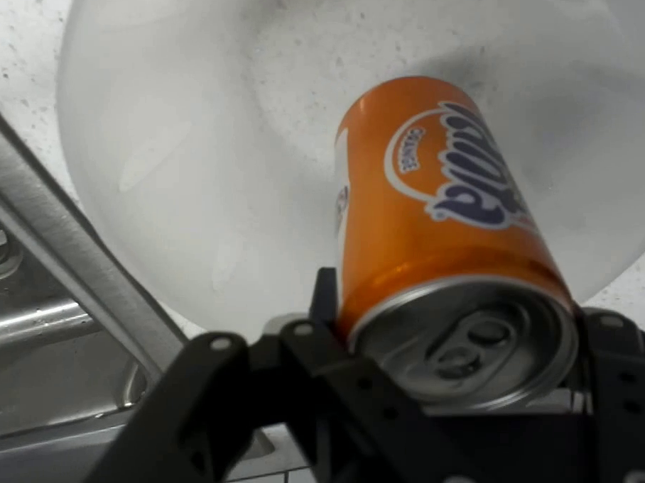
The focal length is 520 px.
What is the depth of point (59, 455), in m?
0.450
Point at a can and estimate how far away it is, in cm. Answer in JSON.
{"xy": [457, 306], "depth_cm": 12.1}
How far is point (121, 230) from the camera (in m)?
0.189
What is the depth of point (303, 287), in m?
0.253
